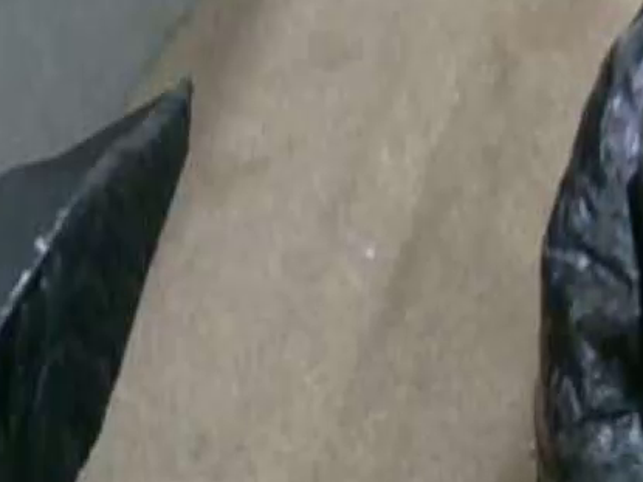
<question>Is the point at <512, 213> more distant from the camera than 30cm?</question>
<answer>Yes.</answer>
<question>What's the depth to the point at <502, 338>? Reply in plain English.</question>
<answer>In this image, the depth of the point at <502, 338> is roughly 44.8cm.</answer>
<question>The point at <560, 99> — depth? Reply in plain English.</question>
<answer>Seen from the camera, the point at <560, 99> lies at a depth of 49.9cm.</answer>
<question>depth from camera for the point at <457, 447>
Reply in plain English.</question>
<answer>From the lens, the point at <457, 447> is about 43.0cm away.</answer>
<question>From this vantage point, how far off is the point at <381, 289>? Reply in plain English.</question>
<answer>The camera is separated from the point at <381, 289> by 47.3cm.</answer>
